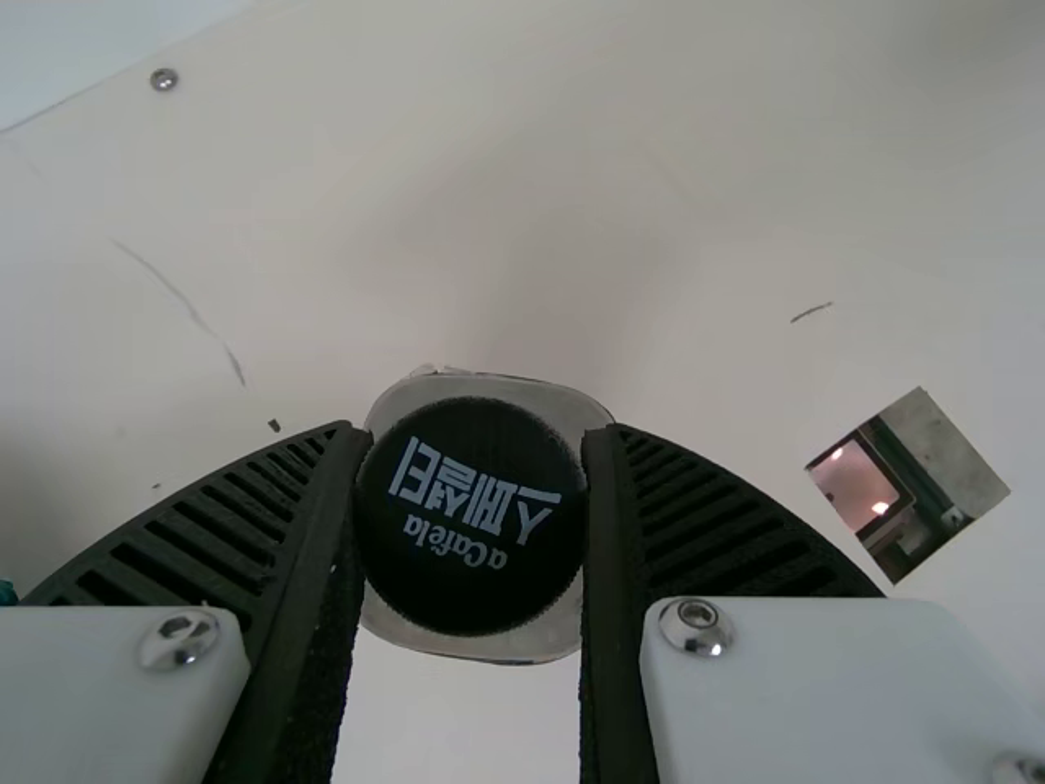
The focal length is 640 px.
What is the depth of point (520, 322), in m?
0.305
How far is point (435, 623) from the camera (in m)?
0.103
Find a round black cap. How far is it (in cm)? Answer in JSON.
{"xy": [469, 490], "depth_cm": 10.3}
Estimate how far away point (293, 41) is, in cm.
35.0
